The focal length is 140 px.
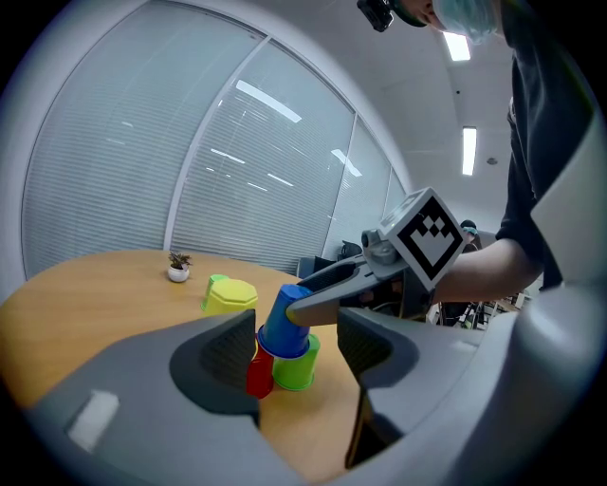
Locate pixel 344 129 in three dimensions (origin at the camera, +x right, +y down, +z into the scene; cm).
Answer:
(41.5, -107.9, 113.4)

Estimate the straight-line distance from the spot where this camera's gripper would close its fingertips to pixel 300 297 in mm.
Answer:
34

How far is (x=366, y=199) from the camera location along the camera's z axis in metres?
1.571

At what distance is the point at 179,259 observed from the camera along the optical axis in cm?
33.2

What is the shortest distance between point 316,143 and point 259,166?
520 millimetres

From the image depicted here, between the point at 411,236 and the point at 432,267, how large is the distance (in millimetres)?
31

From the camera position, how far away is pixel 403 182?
2.393m

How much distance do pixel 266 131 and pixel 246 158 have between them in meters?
0.230

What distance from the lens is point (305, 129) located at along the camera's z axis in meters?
0.895

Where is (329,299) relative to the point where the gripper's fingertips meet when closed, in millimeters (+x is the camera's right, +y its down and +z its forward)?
(17, -2, 11)

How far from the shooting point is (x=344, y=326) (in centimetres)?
8.5

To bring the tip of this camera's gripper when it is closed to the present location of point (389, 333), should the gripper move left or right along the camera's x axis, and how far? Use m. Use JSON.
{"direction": "right", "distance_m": 0.032}

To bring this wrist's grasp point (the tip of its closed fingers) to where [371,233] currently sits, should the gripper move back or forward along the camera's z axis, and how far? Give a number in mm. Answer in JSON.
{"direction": "forward", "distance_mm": 51}

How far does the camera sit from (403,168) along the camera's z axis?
232.3 centimetres

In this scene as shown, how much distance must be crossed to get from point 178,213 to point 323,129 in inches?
46.65

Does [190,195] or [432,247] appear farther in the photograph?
[190,195]

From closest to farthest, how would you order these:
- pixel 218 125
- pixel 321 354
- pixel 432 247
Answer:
pixel 432 247, pixel 321 354, pixel 218 125

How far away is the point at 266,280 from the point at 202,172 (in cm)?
62.7

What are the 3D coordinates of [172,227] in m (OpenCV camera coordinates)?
(-0.623, -0.071, 0.551)

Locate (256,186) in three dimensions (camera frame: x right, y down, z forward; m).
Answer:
(-0.264, -0.328, 0.793)

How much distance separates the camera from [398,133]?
6.525 feet

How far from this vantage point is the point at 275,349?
0.480ft

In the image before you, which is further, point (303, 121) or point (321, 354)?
point (303, 121)

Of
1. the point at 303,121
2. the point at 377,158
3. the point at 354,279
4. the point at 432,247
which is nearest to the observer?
the point at 432,247

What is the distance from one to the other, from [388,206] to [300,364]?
2467 millimetres

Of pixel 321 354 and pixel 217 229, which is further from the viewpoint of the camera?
pixel 217 229

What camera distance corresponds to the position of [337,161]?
3.770 feet
